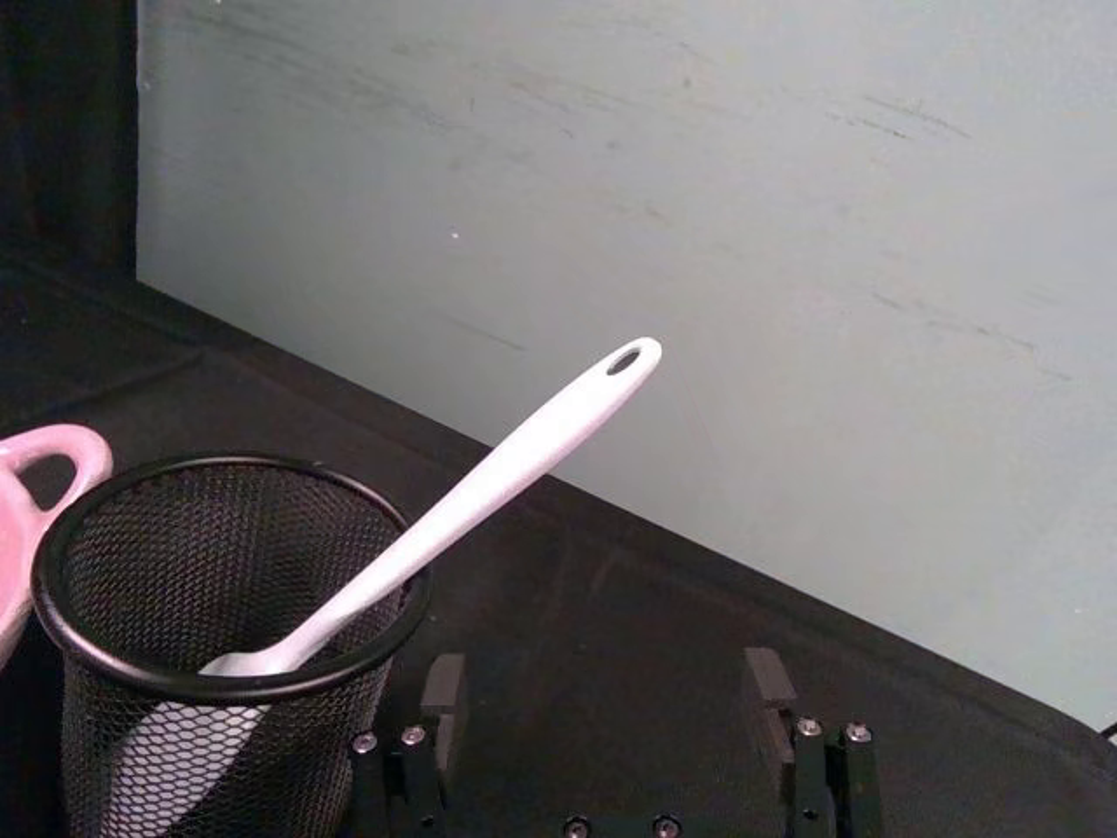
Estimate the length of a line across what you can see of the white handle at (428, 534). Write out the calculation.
Actual size ~ 13.9 cm
Edge pixels: (272, 663), (659, 344)
Apparent size = sqrt((659 - 272)**2 + (663 - 344)**2) = 502 px
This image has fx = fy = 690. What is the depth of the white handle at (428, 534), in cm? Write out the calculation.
Depth = focal length * actual size / apparent size = 690 * 13.9 / 502 = 19.1 cm
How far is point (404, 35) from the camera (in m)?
0.679
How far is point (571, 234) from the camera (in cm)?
70.2
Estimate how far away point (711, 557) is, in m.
0.418
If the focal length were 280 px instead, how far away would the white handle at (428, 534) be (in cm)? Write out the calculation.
Depth = focal length * actual size / apparent size = 280 * 13.9 / 502 = 7.8 cm
